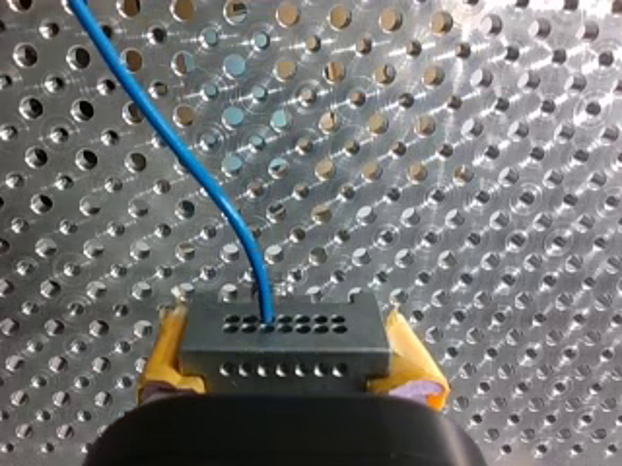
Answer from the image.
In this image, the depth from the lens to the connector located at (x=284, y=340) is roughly 0.124 m.
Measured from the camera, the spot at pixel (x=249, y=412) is 0.088 m away.
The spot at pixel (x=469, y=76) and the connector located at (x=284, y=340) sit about 0.165 m from each other.
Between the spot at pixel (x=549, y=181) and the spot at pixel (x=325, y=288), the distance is 0.110 m.
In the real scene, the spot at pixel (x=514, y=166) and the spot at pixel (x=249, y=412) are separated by 0.208 m, point to point.
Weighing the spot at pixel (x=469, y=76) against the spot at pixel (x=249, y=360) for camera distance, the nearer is the spot at pixel (x=249, y=360).
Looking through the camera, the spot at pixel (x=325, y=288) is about 0.274 m away.
